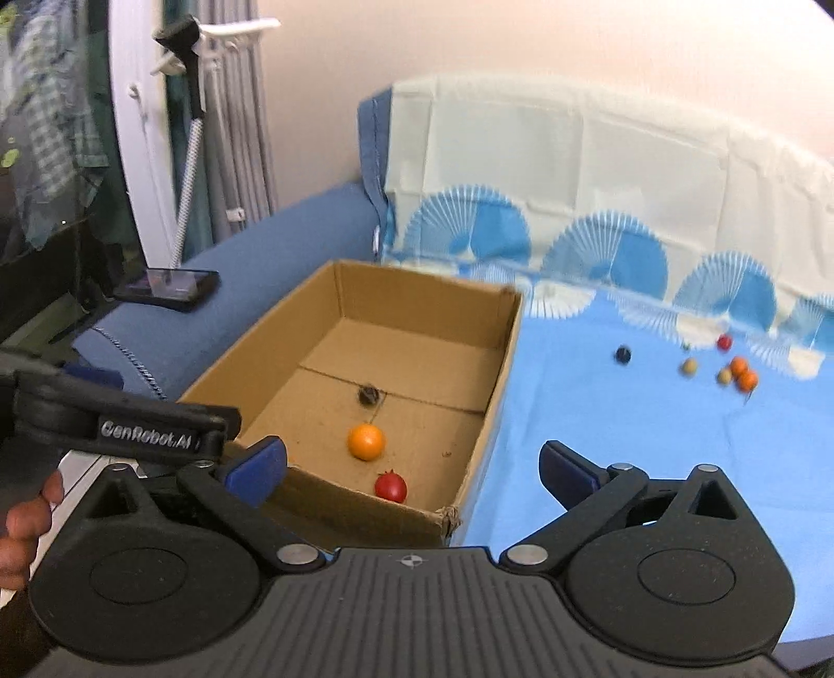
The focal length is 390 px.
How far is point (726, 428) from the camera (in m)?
0.432
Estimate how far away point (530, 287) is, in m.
0.748
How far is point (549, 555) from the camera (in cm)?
5.7
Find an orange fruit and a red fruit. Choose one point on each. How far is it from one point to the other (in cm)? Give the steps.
Orange fruit: at (366, 438), depth ≈ 39.8 cm
Red fruit: at (389, 486), depth ≈ 35.1 cm
Gap in the image plane ≈ 4.4 cm
Depth gap = 39.8 - 35.1 = 4.7 cm
Distance = √(gap in the image plane² + depth gap²) = √(4.4² + 4.7²) = 6.4 cm
